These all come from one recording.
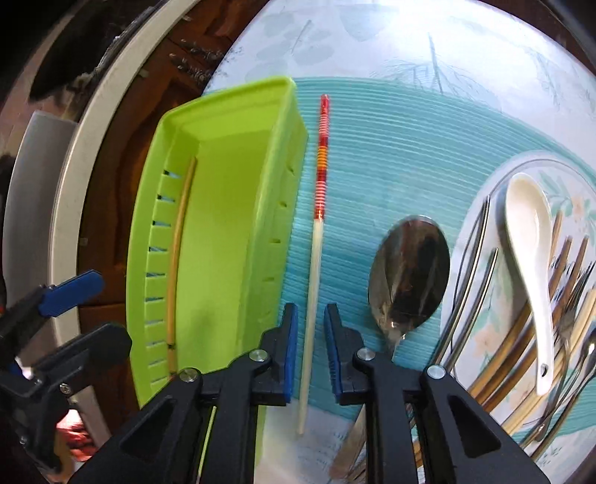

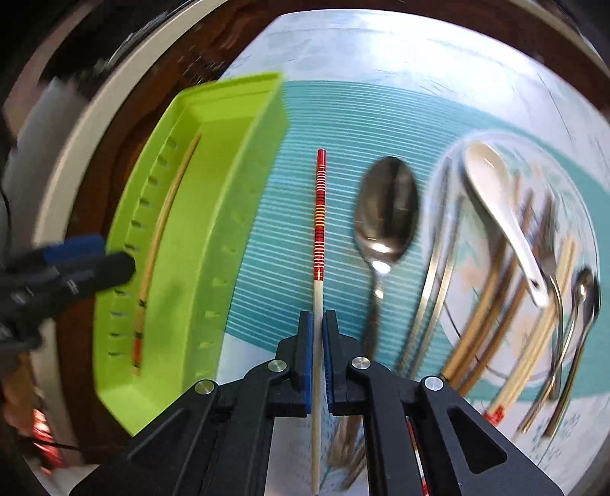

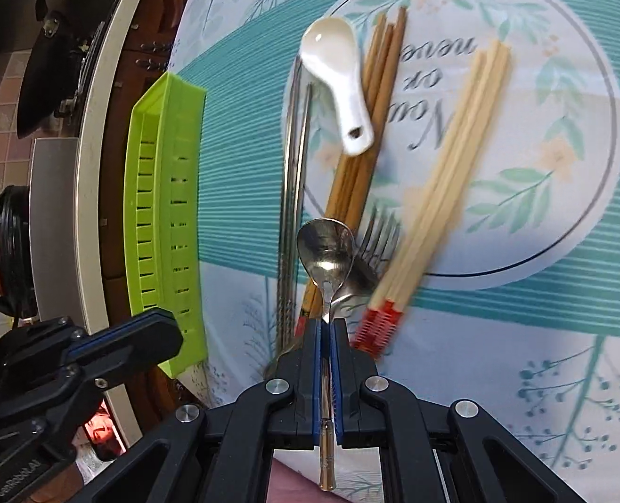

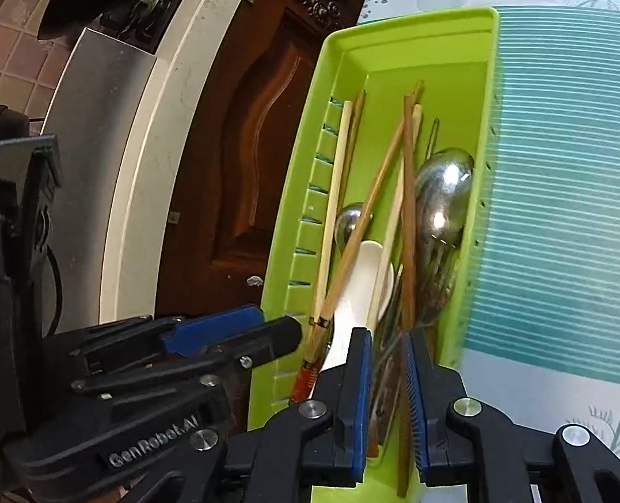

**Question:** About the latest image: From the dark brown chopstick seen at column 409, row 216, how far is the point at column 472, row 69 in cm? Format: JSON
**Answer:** {"estimate_cm": 10.2}

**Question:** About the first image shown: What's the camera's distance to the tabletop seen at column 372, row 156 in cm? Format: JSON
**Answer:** {"estimate_cm": 13.3}

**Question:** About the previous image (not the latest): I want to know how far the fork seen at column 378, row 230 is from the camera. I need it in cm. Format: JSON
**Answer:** {"estimate_cm": 14.5}

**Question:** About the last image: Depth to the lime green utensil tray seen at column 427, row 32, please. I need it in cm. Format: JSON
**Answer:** {"estimate_cm": 17.3}

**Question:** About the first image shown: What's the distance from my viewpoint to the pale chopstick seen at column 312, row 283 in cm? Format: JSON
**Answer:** {"estimate_cm": 13.8}

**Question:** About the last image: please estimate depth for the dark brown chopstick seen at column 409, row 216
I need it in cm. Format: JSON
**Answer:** {"estimate_cm": 19.1}

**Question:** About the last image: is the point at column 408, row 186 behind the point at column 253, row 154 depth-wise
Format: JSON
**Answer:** {"estimate": false}

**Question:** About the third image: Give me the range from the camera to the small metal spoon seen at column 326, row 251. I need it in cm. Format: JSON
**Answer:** {"estimate_cm": 12.6}

